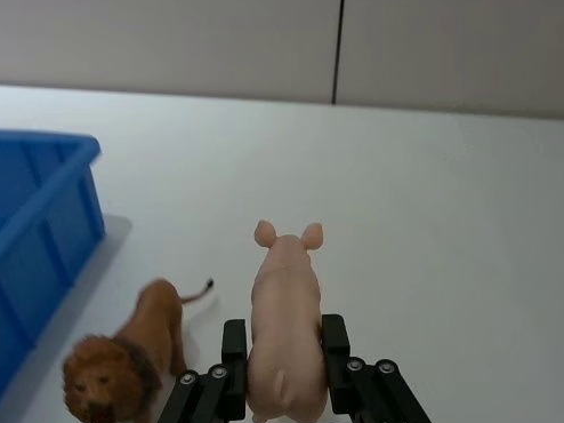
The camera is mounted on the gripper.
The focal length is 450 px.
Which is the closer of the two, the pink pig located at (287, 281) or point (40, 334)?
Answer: The pink pig located at (287, 281), it seems.
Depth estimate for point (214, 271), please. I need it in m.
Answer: 0.299 metres, roughly.
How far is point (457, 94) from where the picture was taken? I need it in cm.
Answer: That's 49.4 centimetres.
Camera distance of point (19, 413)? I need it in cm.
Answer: The camera is 21.4 centimetres from point (19, 413).
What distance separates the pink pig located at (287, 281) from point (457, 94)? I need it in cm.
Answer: Roughly 40.3 centimetres.
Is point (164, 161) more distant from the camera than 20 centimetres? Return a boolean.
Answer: true
